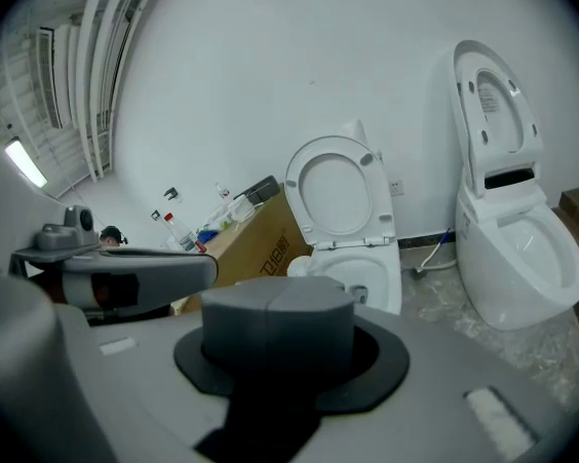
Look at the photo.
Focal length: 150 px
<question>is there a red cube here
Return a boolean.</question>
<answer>False</answer>
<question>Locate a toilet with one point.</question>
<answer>(356,264)</answer>
